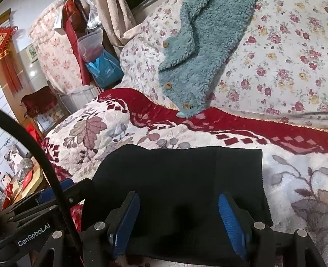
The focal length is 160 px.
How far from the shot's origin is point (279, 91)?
0.995ft

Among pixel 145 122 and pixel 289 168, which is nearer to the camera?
pixel 289 168

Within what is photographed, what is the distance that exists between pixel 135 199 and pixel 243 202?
9.3 centimetres

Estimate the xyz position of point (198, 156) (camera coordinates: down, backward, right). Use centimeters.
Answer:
(2.6, -17.3, 4.0)

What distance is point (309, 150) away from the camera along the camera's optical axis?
19.0cm

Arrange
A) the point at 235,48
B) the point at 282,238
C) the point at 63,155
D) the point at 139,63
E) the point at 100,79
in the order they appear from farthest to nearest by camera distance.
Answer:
1. the point at 100,79
2. the point at 139,63
3. the point at 63,155
4. the point at 235,48
5. the point at 282,238

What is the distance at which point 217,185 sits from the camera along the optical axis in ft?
0.457

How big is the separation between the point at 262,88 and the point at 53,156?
0.688m

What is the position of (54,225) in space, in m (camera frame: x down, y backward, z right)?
(0.065, -0.082, -0.087)

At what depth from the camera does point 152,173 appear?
18.4 cm

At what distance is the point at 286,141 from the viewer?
240 millimetres

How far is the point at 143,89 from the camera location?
69.7 centimetres

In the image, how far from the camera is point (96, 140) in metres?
0.507

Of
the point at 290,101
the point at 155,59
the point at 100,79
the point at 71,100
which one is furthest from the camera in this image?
the point at 71,100

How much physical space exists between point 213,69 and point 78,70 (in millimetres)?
1330

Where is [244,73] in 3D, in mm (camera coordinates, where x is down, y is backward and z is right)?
(-175, -370, 216)

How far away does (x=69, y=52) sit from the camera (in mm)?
1115

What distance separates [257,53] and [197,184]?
1.322 feet

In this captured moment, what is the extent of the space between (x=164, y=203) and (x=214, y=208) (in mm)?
53

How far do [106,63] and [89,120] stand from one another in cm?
61.1

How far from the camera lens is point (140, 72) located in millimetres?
717
